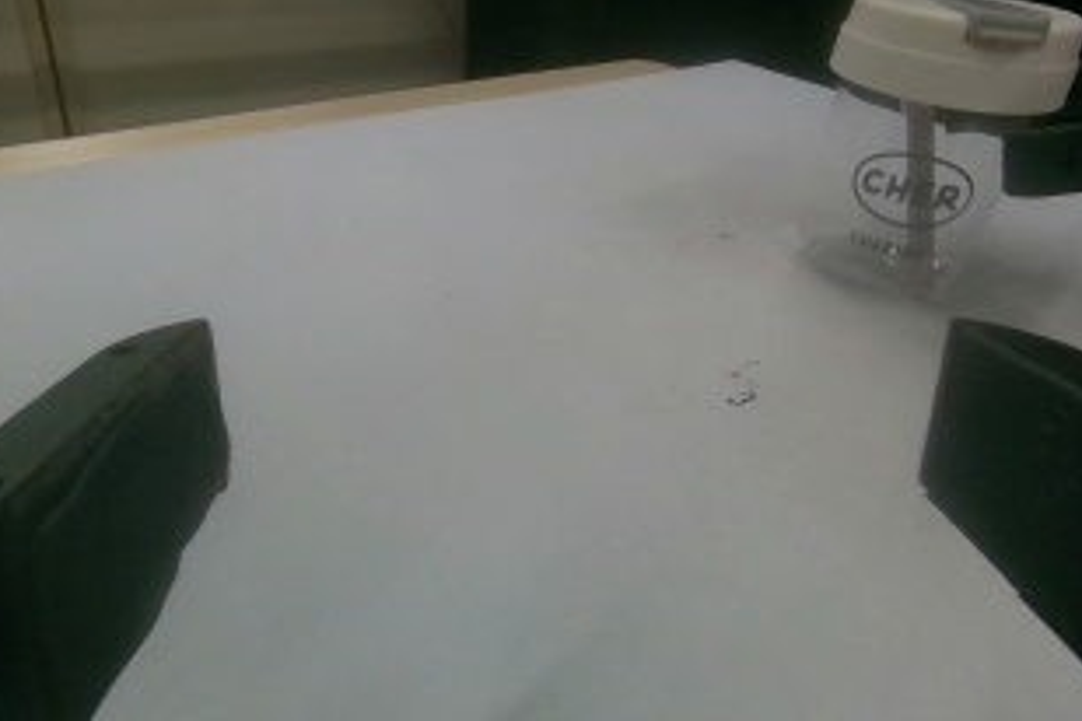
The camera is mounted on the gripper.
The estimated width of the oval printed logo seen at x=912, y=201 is 2.4 centimetres.
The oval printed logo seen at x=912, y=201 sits 29.8 centimetres from the camera.
